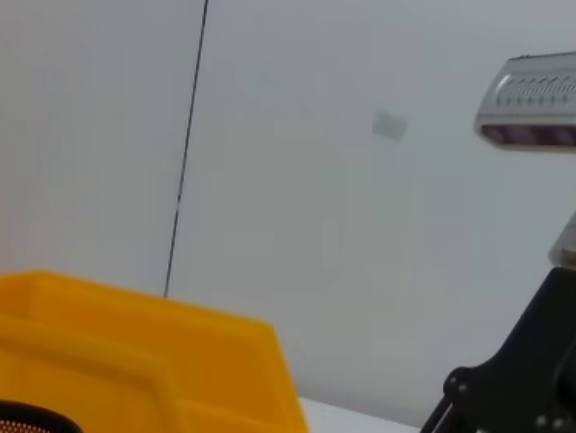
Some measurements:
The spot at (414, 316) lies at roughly 35 inches from the camera.
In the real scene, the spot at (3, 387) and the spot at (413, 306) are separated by 18 inches, point to point.
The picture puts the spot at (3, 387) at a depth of 20 inches.
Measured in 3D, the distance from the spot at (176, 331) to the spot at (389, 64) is 15 inches.
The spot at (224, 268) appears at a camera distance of 36 inches.
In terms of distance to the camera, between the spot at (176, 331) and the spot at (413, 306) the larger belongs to the spot at (413, 306).
